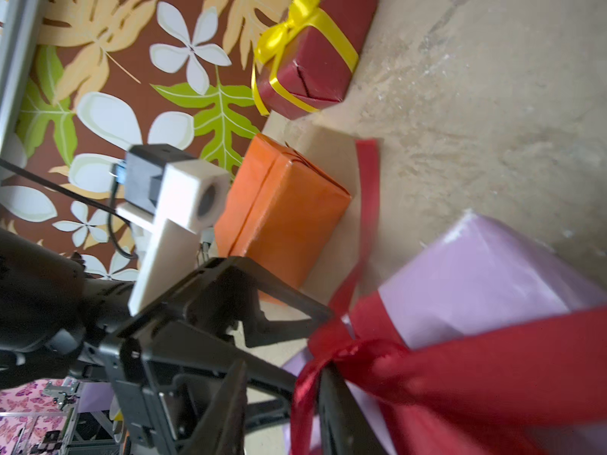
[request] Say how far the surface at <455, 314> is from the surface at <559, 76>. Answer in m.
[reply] roughly 0.159 m
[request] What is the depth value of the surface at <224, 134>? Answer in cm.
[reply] roughly 56.7 cm
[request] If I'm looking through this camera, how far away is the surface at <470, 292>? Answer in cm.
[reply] roughly 8.5 cm
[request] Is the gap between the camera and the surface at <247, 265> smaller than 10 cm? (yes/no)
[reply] no
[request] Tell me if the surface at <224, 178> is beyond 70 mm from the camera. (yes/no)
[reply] yes
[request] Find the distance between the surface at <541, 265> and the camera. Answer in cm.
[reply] roughly 7.6 cm
